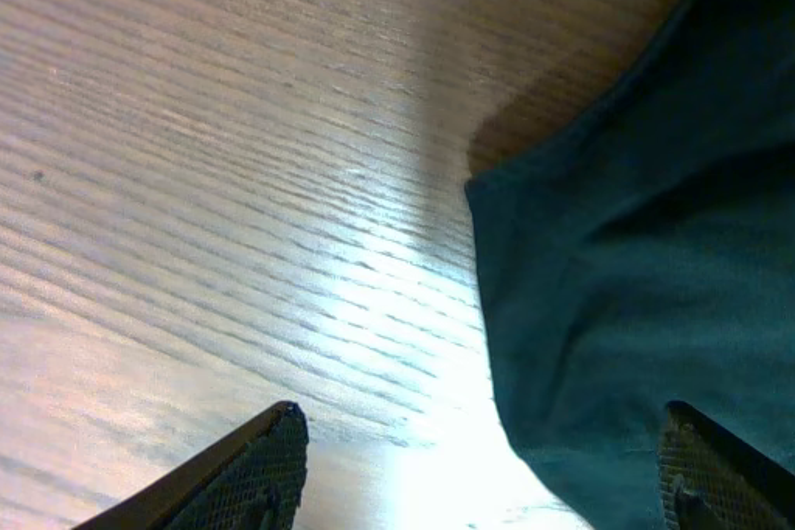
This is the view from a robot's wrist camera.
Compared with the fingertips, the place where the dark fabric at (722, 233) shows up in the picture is higher.
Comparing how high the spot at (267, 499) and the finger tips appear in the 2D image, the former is lower.
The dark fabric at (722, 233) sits 9.6 centimeters from the gripper's fingertips.
